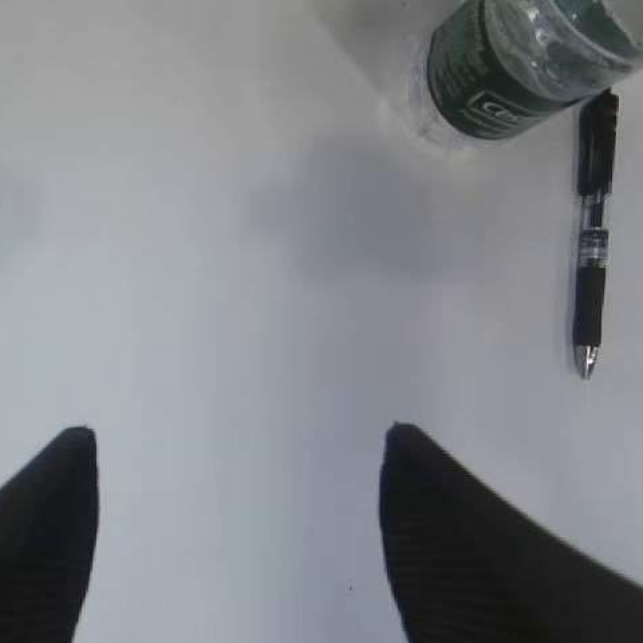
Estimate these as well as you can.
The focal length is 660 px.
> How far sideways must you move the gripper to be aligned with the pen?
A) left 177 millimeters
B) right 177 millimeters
B) right 177 millimeters
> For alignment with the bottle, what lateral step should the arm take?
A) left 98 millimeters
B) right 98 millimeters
B) right 98 millimeters
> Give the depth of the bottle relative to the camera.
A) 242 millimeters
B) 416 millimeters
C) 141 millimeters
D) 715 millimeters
A) 242 millimeters
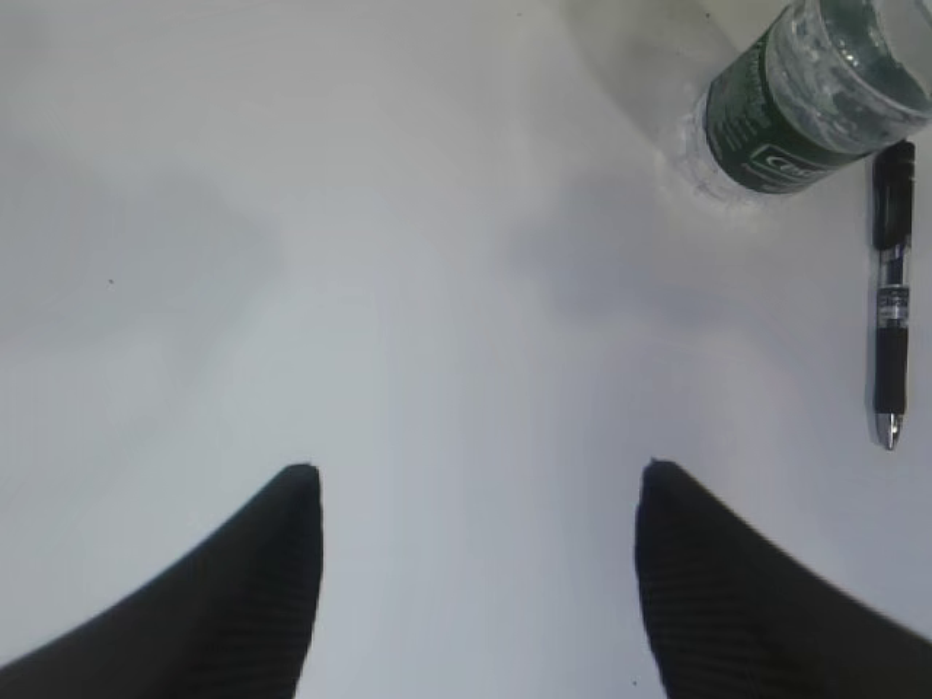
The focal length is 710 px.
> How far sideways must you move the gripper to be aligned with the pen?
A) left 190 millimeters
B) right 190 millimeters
B) right 190 millimeters
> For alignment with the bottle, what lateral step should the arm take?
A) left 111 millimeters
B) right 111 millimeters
B) right 111 millimeters
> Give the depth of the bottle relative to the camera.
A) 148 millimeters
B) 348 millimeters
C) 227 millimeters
C) 227 millimeters
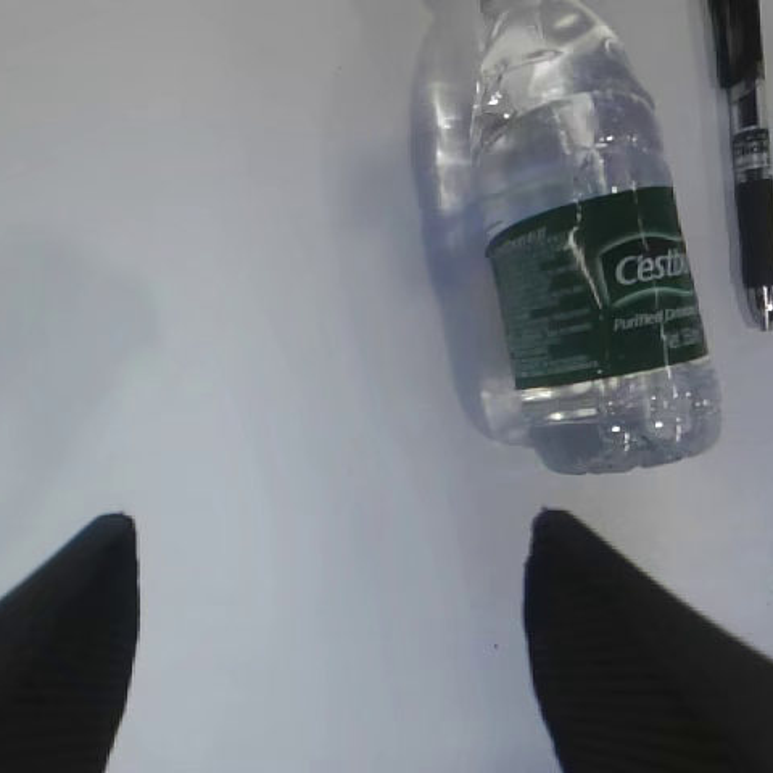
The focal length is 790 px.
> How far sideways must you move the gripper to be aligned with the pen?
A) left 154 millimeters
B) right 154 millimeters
B) right 154 millimeters
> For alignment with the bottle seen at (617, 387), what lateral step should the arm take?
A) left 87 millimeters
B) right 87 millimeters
B) right 87 millimeters
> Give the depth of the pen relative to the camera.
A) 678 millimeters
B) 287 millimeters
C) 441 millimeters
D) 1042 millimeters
B) 287 millimeters
